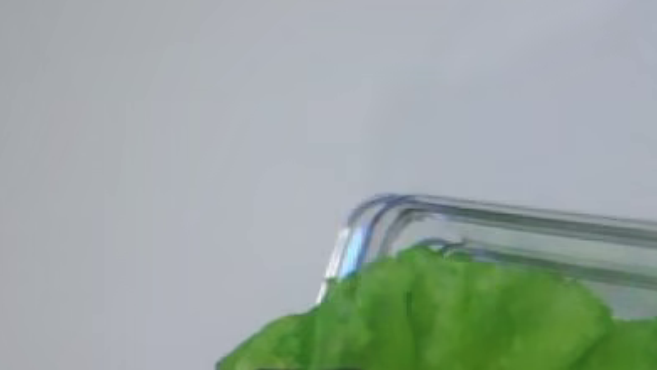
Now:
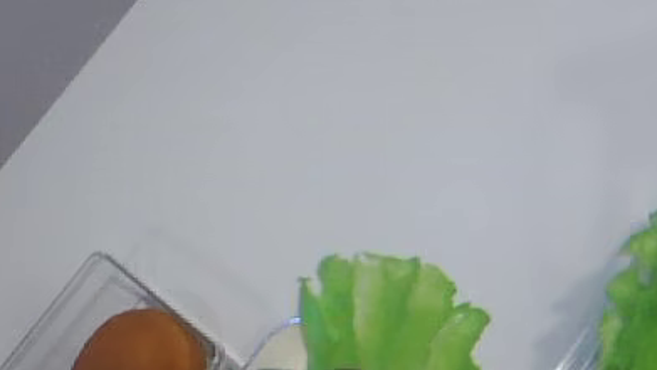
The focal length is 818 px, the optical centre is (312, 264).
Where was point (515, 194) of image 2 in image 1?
[227, 295]
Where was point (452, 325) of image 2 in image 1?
moved
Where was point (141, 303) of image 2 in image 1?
out of view
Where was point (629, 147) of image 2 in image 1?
[354, 181]
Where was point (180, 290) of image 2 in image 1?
out of view
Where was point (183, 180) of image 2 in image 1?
out of view
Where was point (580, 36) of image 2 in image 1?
[273, 39]
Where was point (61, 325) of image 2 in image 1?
out of view
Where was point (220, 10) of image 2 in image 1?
out of view
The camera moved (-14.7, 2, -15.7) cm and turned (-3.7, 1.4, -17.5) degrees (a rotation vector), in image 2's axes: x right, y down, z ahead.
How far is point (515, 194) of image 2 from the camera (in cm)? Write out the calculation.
Same point in image 1: (227, 295)
Lens distortion: small
With the camera's turn undone = (227, 295) rotated by (3.7, -1.4, 17.5) degrees = (210, 213)
Parallax in x = 210 - 515 = -305 px
Pixels from centre = 210 - 312 = -102 px
Depth = (focal length * move right - pixels from centre * move ahead) / parallax = (818 * (-14.7) - (-102) * (-15.7)) / (-305) = (-12024.6 - 1601.4) / (-305) = -13626 / (-305) = 44.7 cm
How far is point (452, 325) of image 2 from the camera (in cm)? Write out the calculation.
Same point in image 1: it moved, so can't triangulate
Estimated depth ≈ 15.6 cm
